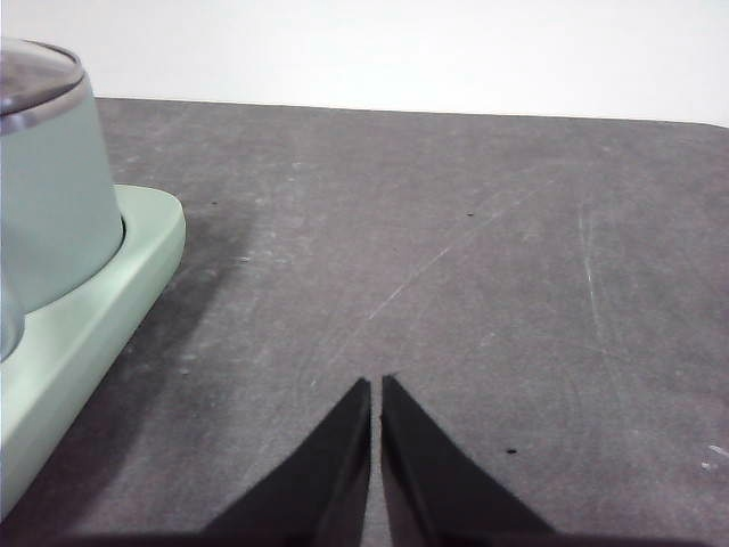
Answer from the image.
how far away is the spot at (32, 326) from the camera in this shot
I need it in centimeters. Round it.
23
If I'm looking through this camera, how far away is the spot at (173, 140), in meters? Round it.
0.57
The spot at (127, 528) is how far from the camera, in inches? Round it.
8
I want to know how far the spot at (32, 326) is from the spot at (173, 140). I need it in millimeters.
390
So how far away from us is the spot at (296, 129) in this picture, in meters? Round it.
0.62
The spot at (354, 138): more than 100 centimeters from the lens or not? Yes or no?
no
